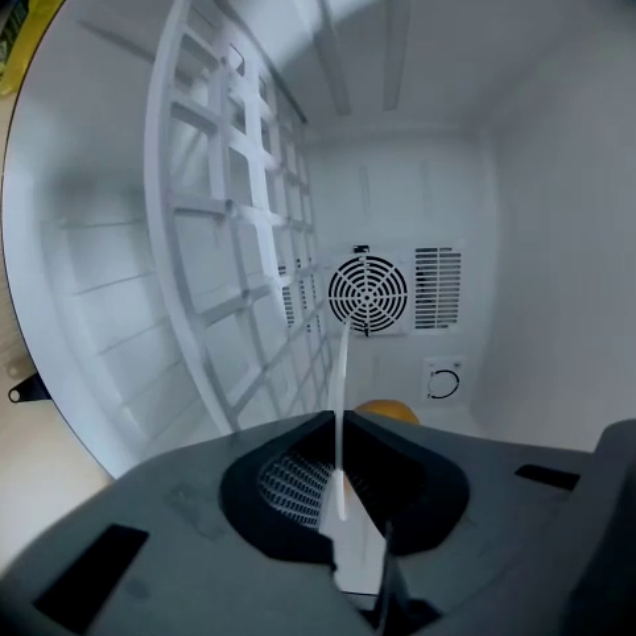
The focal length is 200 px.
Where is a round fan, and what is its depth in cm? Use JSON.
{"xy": [368, 290], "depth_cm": 18.6}
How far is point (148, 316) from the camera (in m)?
0.180
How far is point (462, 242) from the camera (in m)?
0.160
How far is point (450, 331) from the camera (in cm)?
18.9
